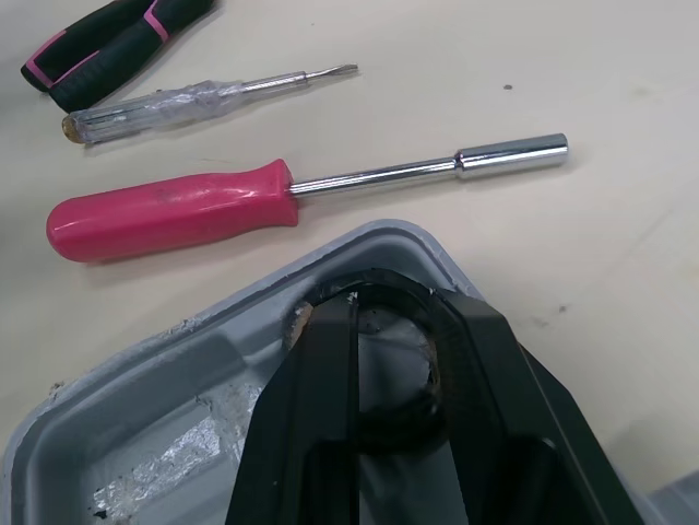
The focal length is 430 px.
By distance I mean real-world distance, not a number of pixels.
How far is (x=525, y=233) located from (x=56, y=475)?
0.492ft

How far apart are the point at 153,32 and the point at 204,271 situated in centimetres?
14.8

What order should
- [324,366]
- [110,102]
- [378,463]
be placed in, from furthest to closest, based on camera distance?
[110,102]
[378,463]
[324,366]

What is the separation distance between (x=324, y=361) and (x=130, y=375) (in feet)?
0.24

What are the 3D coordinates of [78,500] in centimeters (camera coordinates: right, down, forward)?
(-7.3, 6.3, 11.2)

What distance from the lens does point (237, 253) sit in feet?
0.50

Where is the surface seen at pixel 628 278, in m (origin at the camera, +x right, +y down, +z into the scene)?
(0.079, 0.004, 0.122)

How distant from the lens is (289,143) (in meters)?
0.18

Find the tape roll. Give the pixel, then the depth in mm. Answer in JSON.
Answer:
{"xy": [382, 284], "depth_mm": 107}

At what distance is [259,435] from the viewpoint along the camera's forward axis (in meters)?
0.06

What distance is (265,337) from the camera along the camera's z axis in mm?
119

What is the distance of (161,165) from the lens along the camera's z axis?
18.8 centimetres

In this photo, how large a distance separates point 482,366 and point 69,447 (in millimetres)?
113

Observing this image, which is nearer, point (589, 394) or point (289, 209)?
point (589, 394)

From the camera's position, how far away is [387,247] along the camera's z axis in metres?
0.12

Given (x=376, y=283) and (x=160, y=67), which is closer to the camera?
(x=376, y=283)

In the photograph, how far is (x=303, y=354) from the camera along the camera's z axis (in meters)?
0.07

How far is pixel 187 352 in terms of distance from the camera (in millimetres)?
117
